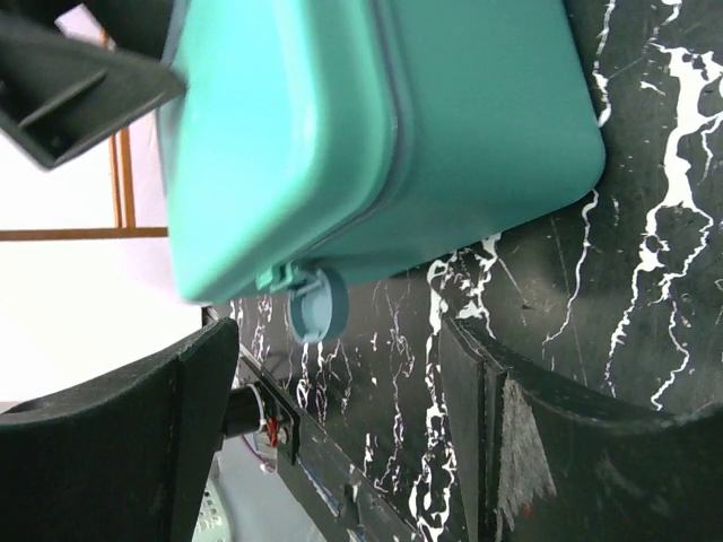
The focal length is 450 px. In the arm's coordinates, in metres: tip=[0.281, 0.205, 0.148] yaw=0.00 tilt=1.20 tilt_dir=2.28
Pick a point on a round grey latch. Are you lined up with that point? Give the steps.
Round grey latch: pixel (318, 302)
Spot straight below the gripper: (573, 296)
Error right in the picture ~ -0.060 m
Error up in the picture ~ -0.002 m
Picture right, in the arm's axes = (cos(yaw), sin(yaw)) = (cos(0.00), sin(0.00)) = (1.000, 0.000)
Picture up, in the arm's axes = (-sin(yaw), cos(yaw)) = (0.000, 1.000)
Move = error right * picture right + error up * picture up = -0.060 * (1.000, 0.000) + (-0.002) * (0.000, 1.000) = (-0.060, -0.002) m
Target = tip + move = (0.281, 0.205) + (-0.060, -0.002) = (0.221, 0.203) m
Distance to move = sqrt((-0.060)**2 + (-0.002)**2) = 0.060 m
Lined up (within 0.02 m)? 0.060 >= 0.02, so no
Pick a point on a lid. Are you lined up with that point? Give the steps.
Lid: pixel (277, 141)
Spot straight below the gripper: (573, 296)
Error right in the picture ~ -0.002 m
Error up in the picture ~ 0.058 m
Picture right, in the arm's axes = (cos(yaw), sin(yaw)) = (cos(0.00), sin(0.00)) = (1.000, 0.000)
Picture up, in the arm's axes = (-sin(yaw), cos(yaw)) = (0.000, 1.000)
Move = error right * picture right + error up * picture up = -0.002 * (1.000, 0.000) + 0.058 * (0.000, 1.000) = (-0.002, 0.058) m
Target = tip + move = (0.281, 0.205) + (-0.002, 0.058) = (0.279, 0.263) m
Distance to move = sqrt((-0.002)**2 + 0.058**2) = 0.058 m
Lined up (within 0.02 m)? 0.058 >= 0.02, so no
